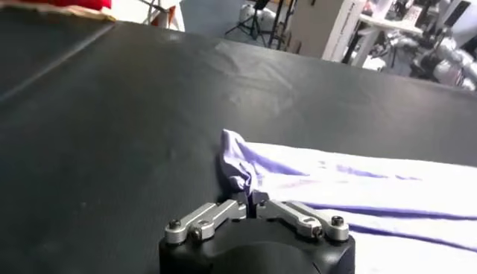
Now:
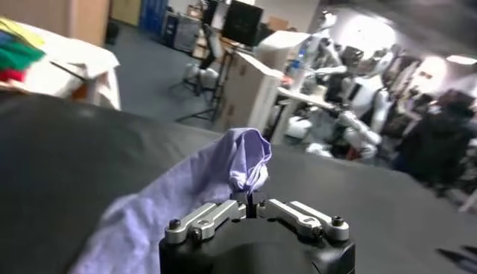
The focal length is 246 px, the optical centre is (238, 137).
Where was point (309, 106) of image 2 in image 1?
[389, 39]
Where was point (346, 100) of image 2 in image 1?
[443, 25]
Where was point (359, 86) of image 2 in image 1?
[464, 5]
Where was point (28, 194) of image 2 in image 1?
[144, 107]
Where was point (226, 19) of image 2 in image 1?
out of view
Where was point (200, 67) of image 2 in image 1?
[255, 7]
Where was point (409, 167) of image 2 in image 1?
out of view
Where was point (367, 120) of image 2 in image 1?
[471, 49]
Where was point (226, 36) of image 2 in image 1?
out of view
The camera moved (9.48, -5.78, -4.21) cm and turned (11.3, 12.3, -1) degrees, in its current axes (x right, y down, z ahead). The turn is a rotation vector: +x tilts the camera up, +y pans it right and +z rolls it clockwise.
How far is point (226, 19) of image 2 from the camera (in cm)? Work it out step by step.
Same point in image 1: out of view, so can't triangulate
Estimated depth ≈ 212.7 cm
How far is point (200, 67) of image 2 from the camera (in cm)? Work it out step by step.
Same point in image 1: (255, 7)
Lens distortion: small
Without the rotation = (255, 7) rotated by (-11.3, -12.3, 1) degrees = (204, 63)
Parallax in x = 204 − 200 = 4 px, too small to triangulate
Estimated depth ≈ 376.2 cm
